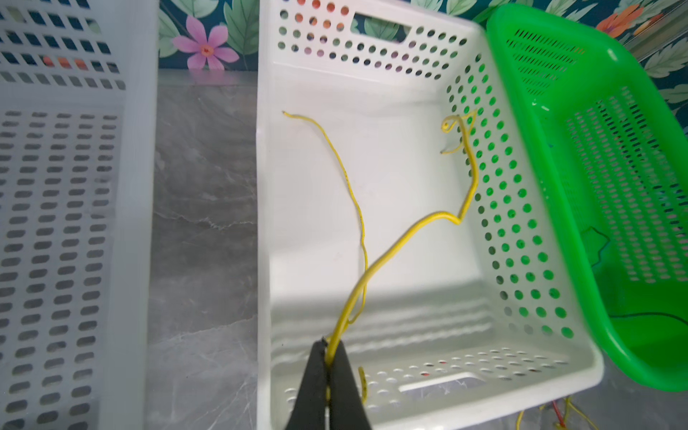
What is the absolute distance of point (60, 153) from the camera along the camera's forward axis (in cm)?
19.6

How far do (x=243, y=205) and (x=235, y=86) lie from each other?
0.132m

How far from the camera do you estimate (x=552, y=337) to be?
0.664 feet

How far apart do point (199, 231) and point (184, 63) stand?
0.575 ft

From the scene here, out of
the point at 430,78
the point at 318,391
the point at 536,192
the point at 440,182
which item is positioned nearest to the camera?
the point at 318,391

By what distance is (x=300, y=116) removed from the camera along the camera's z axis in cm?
26.4

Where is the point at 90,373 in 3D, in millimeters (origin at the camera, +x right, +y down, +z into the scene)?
(-164, 100, 163)

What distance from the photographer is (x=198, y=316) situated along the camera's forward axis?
0.190 m

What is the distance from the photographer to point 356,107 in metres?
0.290

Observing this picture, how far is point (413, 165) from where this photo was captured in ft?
0.940

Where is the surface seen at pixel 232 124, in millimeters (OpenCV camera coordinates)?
(-102, -88, 245)

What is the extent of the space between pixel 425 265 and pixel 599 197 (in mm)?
318

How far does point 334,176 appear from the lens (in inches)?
10.03

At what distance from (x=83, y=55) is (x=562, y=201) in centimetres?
39.7

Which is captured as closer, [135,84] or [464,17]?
[135,84]

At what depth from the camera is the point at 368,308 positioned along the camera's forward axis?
0.736 feet

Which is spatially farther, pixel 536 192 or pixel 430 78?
pixel 430 78

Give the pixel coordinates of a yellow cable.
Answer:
(409, 233)
